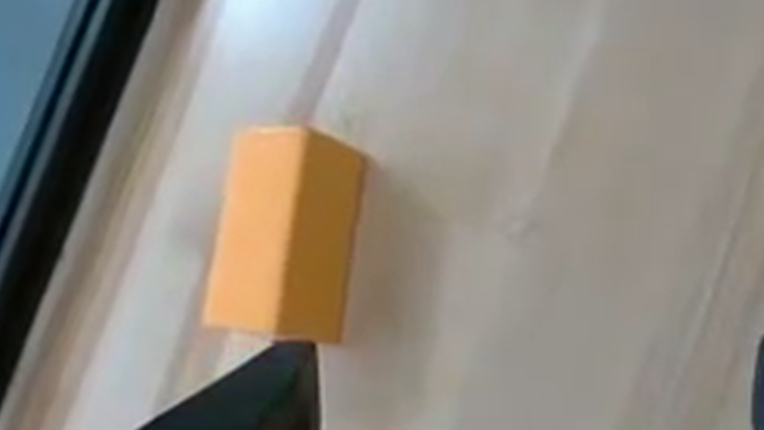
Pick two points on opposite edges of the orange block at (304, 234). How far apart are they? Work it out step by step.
True size ≈ 3.9 cm
Edge pixels: (220, 222), (352, 242)
Size in pixels = √((352 - 220)² + (242 - 222)²) = 134 px
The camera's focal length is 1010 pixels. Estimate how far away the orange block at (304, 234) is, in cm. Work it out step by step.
Depth = focal length × true size / size in pixels = 1010 × 3.9 / 134 = 29.4 cm
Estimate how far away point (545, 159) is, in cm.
27.8
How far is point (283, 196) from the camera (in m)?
0.289
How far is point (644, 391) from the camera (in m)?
0.249
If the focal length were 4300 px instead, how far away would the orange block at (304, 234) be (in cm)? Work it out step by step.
Depth = focal length × true size / size in pixels = 4300 × 3.9 / 134 = 125.1 cm
